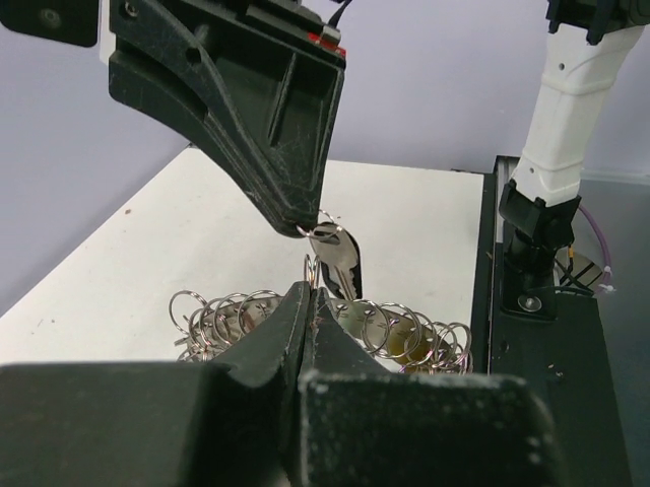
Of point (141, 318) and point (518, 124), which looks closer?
point (141, 318)

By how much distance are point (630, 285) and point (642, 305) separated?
35mm

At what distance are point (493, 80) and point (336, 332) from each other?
76.0cm

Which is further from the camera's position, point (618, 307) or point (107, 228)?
point (107, 228)

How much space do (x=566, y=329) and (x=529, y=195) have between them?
18.3 centimetres

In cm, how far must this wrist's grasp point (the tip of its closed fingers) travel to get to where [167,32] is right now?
11.4

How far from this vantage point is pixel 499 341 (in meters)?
0.512

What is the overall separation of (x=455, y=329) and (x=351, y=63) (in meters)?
0.542

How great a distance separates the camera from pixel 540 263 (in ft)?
1.838

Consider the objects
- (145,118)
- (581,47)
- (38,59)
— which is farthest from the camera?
(145,118)

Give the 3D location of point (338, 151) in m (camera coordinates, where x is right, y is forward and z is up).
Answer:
(0.036, 0.920, 0.222)

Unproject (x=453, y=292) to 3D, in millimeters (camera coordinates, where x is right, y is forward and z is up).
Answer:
(189, 577, -65)

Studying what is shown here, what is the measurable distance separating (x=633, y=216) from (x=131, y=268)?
2.781 ft

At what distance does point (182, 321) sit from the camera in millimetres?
588

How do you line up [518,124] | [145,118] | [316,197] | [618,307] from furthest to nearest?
[145,118]
[518,124]
[618,307]
[316,197]

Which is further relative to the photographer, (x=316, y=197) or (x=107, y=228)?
(x=107, y=228)

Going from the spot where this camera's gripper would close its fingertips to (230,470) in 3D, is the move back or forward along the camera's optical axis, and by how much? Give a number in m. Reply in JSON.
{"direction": "back", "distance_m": 0.105}

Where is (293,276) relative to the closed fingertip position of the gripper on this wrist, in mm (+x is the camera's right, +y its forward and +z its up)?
(-42, 482, -28)

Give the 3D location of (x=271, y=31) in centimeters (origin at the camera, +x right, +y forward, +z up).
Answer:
(-2.1, 16.5, 9.0)

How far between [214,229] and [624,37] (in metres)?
0.625

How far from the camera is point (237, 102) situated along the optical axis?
6.17 inches

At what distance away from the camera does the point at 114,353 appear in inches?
21.83

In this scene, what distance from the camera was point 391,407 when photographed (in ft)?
0.103

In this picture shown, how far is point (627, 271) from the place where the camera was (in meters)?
0.573

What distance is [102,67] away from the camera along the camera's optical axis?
29.43 inches

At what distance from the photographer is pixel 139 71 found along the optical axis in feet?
0.555

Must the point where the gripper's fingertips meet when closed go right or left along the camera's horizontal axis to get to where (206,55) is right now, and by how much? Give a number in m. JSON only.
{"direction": "left", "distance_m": 0.039}
